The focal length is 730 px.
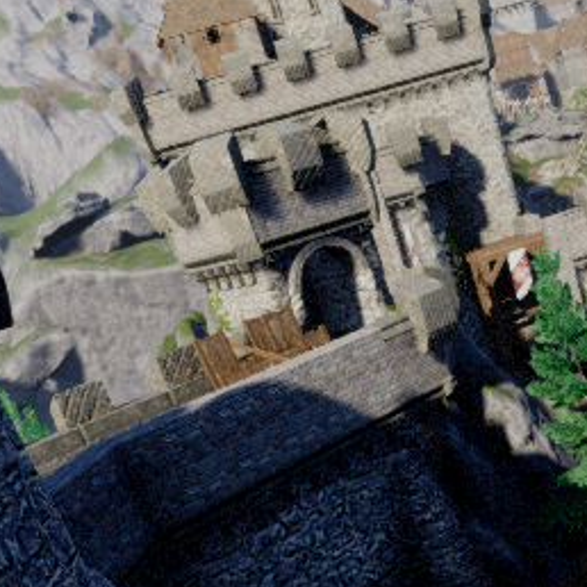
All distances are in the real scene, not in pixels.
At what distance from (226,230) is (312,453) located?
8.38 metres

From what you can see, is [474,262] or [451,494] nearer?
[451,494]

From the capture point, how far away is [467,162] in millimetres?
45191

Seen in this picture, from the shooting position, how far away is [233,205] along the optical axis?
25.2 m

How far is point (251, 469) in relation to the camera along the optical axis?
20.1m

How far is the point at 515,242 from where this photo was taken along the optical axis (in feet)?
136

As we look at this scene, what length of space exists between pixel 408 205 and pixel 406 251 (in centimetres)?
248

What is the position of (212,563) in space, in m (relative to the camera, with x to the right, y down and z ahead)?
(-2.13, 7.38, 19.89)

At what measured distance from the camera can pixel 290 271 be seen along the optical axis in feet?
86.9

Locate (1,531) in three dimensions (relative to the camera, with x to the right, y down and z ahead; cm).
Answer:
(-388, 333, 1071)

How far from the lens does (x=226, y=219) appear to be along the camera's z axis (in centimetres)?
2551

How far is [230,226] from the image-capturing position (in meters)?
25.5

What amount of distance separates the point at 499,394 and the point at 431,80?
25172 millimetres

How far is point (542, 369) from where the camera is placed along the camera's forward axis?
21.0 metres

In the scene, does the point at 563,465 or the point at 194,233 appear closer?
the point at 563,465

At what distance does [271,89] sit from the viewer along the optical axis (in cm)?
4462

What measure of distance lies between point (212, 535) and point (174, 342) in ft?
96.6

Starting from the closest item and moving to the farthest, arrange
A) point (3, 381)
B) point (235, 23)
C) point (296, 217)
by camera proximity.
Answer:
point (296, 217)
point (235, 23)
point (3, 381)

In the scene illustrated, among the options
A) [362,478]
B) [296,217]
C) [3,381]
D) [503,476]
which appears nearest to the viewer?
[362,478]

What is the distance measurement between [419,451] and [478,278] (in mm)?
21238

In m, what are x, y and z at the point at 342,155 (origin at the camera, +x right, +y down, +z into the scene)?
(2.00, -4.76, 27.41)

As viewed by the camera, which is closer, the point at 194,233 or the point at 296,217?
the point at 296,217

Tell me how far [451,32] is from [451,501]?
30319 millimetres
